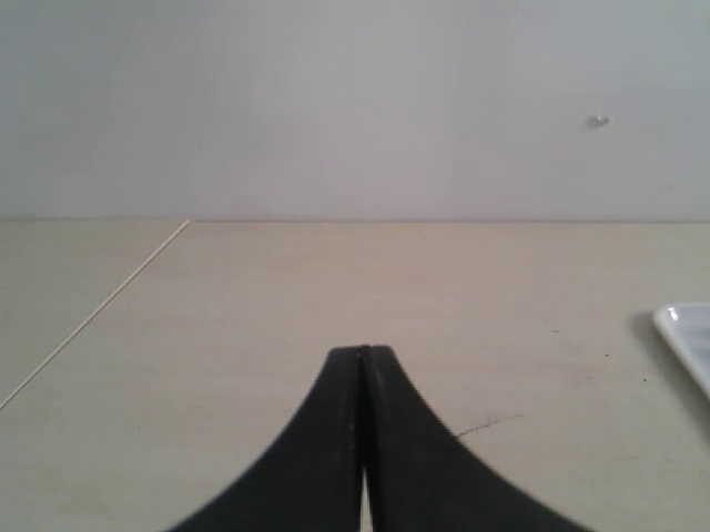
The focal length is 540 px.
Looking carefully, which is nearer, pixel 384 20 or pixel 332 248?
pixel 384 20

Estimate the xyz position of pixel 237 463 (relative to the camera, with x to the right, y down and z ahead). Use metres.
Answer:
(-0.077, 0.150, 0.369)

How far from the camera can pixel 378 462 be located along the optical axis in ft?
0.250

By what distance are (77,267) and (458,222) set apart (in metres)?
0.470

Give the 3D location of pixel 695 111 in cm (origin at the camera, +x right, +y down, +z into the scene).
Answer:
(36.8, -14.0, 59.3)

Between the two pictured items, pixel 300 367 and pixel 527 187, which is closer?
pixel 300 367

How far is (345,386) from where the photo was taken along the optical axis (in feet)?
0.313

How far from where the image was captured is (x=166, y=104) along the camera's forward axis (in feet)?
2.221

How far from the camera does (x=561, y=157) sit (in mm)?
640

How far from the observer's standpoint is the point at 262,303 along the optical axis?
55.1 centimetres

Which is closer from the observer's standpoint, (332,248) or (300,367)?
(300,367)

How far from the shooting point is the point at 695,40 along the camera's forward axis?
55.9cm

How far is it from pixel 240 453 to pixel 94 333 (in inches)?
9.11

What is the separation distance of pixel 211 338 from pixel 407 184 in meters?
0.314

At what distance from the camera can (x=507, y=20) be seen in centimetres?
57.7

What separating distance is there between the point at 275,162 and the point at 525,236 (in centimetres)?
32.0

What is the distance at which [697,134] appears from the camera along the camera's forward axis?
1.983 ft

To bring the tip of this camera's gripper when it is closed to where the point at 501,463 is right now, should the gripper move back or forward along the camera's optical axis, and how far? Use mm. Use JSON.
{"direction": "forward", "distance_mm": 234}

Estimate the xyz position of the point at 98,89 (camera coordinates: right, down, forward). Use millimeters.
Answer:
(-314, -188, 681)

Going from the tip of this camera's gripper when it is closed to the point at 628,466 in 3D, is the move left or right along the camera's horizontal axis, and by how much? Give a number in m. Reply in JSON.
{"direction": "right", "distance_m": 0.171}

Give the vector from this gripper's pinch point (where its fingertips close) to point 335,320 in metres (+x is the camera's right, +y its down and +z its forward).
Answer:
(-0.018, 0.043, 0.393)

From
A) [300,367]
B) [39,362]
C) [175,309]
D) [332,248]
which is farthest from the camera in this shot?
[332,248]

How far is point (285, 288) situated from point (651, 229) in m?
0.426

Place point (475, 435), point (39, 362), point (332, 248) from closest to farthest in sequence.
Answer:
point (475, 435) → point (39, 362) → point (332, 248)

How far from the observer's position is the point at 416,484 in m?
0.067

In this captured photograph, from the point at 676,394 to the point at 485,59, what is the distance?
0.379 m

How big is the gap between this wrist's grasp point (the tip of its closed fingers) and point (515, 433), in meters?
0.295
